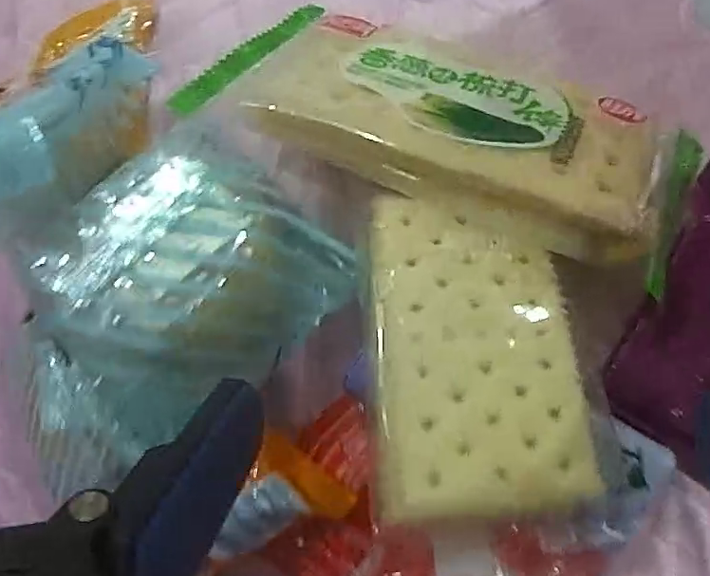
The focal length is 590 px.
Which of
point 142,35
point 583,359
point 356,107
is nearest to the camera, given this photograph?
point 583,359

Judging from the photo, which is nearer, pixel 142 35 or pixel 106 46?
pixel 106 46

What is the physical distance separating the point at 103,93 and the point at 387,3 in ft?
0.319

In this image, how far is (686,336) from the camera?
0.131 metres

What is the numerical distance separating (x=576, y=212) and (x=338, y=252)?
0.057 metres

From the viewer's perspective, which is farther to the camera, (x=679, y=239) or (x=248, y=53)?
(x=248, y=53)

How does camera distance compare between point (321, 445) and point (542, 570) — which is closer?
point (542, 570)

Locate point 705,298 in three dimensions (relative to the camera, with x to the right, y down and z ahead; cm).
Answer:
(8.9, 0.5, 13.1)

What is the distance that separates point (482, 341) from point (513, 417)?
17 millimetres

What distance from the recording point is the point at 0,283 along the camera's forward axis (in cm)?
19.5

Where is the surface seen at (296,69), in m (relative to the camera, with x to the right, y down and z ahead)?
(-0.018, -0.059, 0.153)

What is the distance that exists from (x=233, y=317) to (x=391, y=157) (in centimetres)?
5.2

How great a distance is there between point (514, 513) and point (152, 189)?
0.110 metres

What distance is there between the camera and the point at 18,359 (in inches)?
6.92

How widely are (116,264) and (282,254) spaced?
0.041 m

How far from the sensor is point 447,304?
0.124 m

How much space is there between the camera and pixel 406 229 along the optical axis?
13.3 centimetres

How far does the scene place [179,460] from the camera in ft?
0.295

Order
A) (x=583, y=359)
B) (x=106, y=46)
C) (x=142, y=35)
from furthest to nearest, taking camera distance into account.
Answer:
(x=142, y=35), (x=106, y=46), (x=583, y=359)

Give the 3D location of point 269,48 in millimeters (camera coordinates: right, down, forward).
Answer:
(-27, -69, 161)

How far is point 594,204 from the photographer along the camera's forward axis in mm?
128

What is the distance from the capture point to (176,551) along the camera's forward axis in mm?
81

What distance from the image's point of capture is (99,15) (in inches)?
8.06
